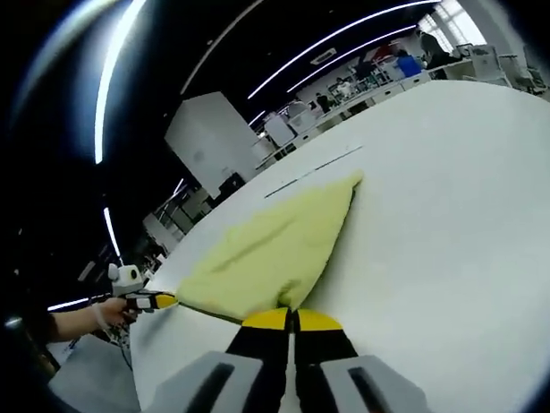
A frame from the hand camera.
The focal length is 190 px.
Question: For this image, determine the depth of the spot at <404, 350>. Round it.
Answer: 5 centimetres.

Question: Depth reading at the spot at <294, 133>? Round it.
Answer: 232 centimetres.

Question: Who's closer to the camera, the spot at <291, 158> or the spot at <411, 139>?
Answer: The spot at <411, 139>.

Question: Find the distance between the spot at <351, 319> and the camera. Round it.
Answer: 9 centimetres.

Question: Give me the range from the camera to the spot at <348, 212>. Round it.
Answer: 19 centimetres.

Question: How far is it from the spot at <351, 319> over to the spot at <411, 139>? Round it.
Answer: 27 centimetres.

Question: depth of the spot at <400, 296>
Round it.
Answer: 8 centimetres.

